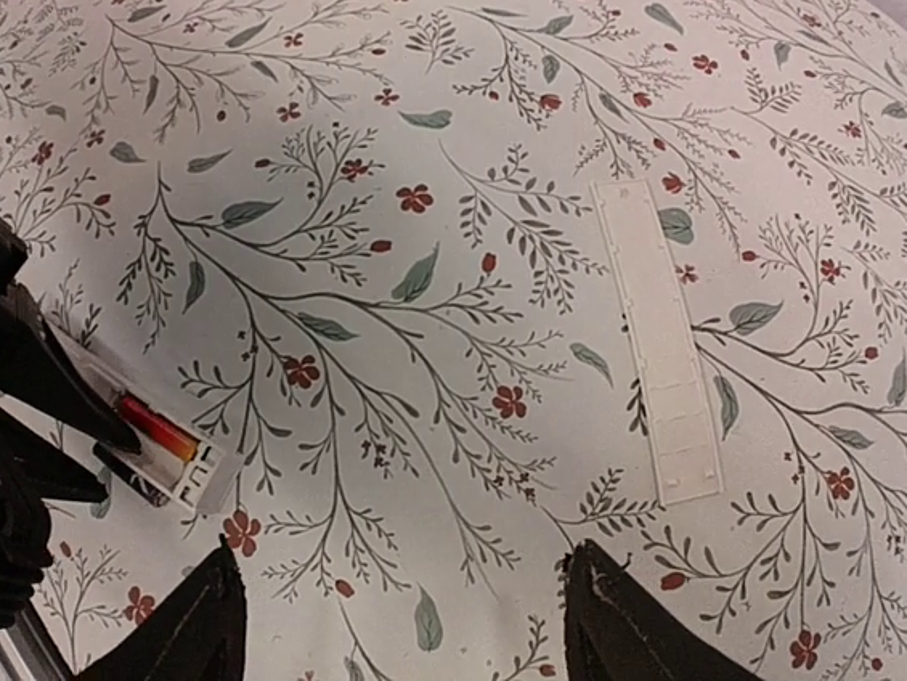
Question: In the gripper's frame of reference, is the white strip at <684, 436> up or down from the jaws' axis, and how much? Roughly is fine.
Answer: Down: 5 cm.

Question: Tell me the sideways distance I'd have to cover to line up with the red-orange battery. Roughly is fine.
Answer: Left: 11 cm.

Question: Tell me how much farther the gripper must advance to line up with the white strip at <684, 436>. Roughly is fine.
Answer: 9 cm.

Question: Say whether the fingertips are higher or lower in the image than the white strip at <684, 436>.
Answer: Lower.

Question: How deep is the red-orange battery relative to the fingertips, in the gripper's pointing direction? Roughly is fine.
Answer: 11 cm.

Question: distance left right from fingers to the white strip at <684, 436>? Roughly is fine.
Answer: Right: 12 cm.

